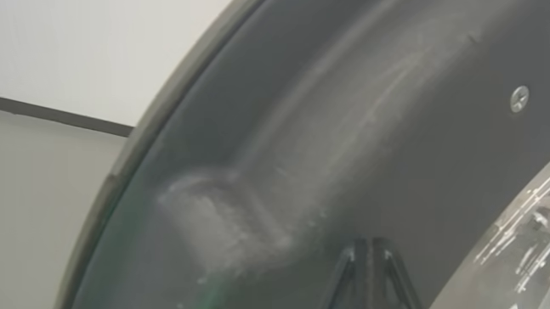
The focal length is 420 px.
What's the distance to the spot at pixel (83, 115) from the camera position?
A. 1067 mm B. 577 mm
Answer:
A
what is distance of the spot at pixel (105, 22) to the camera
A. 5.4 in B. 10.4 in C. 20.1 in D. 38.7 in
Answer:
D
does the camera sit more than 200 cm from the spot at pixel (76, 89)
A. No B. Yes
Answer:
A
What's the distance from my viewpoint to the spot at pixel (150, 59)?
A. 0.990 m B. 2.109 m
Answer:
A
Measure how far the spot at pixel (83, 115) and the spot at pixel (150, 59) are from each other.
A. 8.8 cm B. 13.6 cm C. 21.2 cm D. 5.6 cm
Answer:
C
